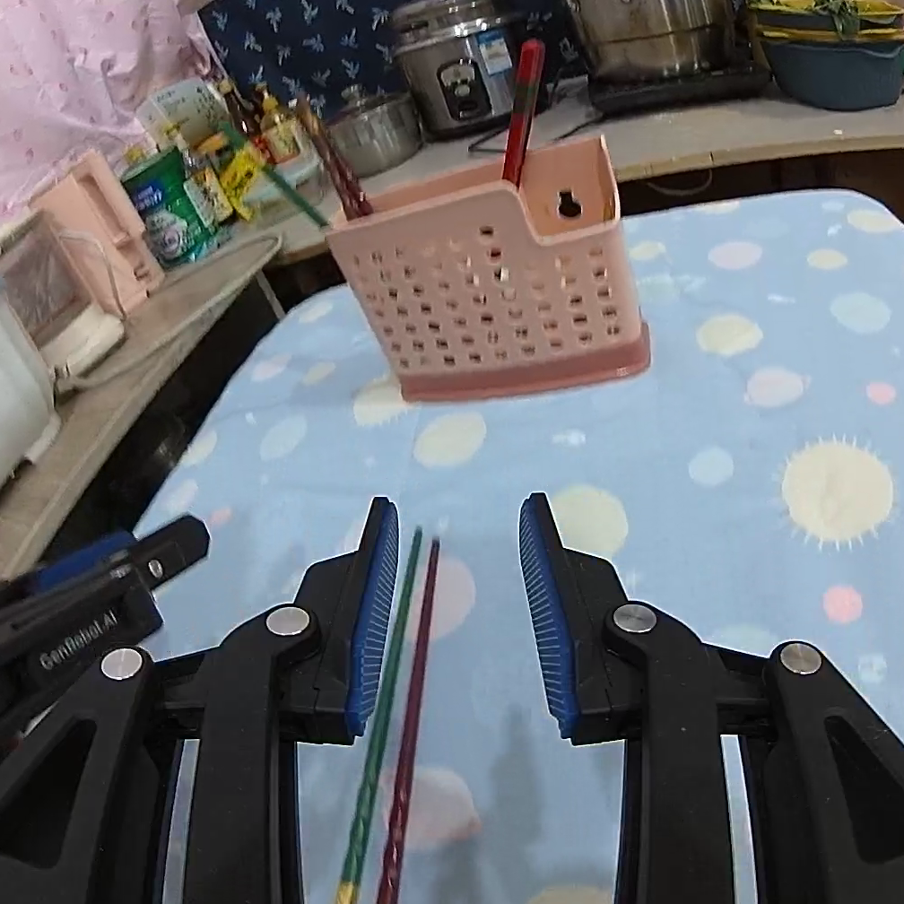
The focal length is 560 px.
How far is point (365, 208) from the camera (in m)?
0.381
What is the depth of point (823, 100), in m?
0.552
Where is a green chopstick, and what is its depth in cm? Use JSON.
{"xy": [361, 846], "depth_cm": 17.2}
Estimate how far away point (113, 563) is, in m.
0.133
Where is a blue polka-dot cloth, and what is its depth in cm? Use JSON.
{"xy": [835, 462], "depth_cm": 23.8}
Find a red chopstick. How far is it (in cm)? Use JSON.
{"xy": [531, 56], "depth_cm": 25.1}
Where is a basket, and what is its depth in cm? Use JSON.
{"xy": [486, 288], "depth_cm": 33.6}
